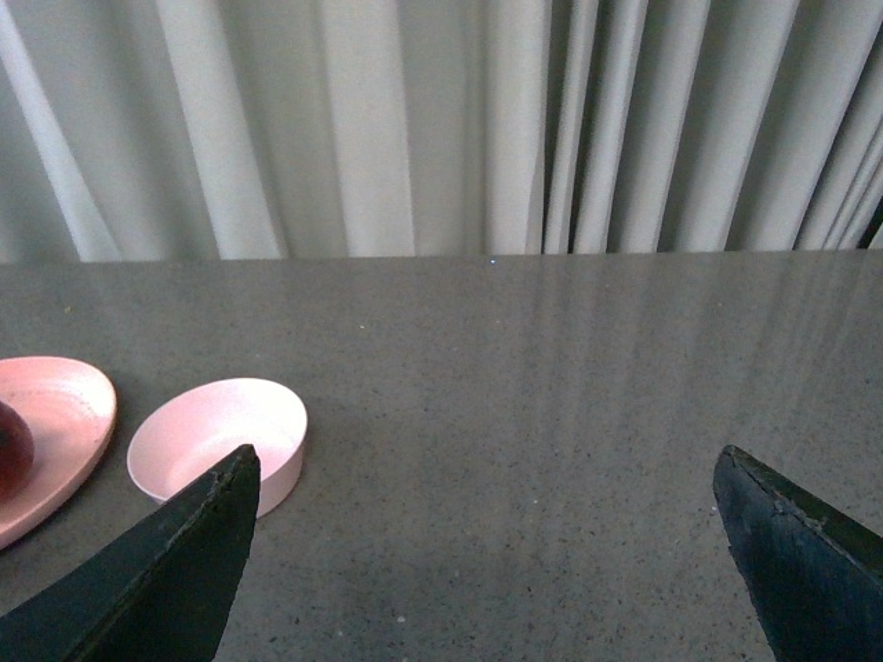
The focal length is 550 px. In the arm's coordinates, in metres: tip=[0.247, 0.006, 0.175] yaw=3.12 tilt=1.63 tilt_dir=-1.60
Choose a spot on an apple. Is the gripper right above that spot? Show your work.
Apple: pixel (17, 440)
Where the gripper would land: below the image
Error right in the image: about -0.313 m
Error up in the image: about 0.228 m
Image right, in the arm's axes = (cos(yaw), sin(yaw)) = (cos(3.12), sin(3.12)) = (-1.000, 0.022)
Image up, in the arm's axes = (-sin(yaw), cos(yaw)) = (-0.022, -1.000)
Move = error right * image right + error up * image up = -0.313 * (-1.000, 0.022) + 0.228 * (-0.022, -1.000) = (0.308, -0.235) m
New position = tip + move = (0.247, 0.006) + (0.308, -0.235) = (0.555, -0.229) m
Length of the move = sqrt(0.308^2 + (-0.235)^2) = 0.387 m
Lined up (within 0.02 m)? 0.387 >= 0.02, so no
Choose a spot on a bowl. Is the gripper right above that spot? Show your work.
Bowl: pixel (203, 424)
Where the gripper would land: below the image
Error right in the image: about -0.203 m
Error up in the image: about 0.275 m
Image right, in the arm's axes = (cos(yaw), sin(yaw)) = (cos(3.12), sin(3.12)) = (-1.000, 0.022)
Image up, in the arm's axes = (-sin(yaw), cos(yaw)) = (-0.022, -1.000)
Move = error right * image right + error up * image up = -0.203 * (-1.000, 0.022) + 0.275 * (-0.022, -1.000) = (0.197, -0.279) m
New position = tip + move = (0.247, 0.006) + (0.197, -0.279) = (0.444, -0.273) m
Length of the move = sqrt(0.197^2 + (-0.279)^2) = 0.342 m
Lined up (within 0.02 m)? 0.342 >= 0.02, so no
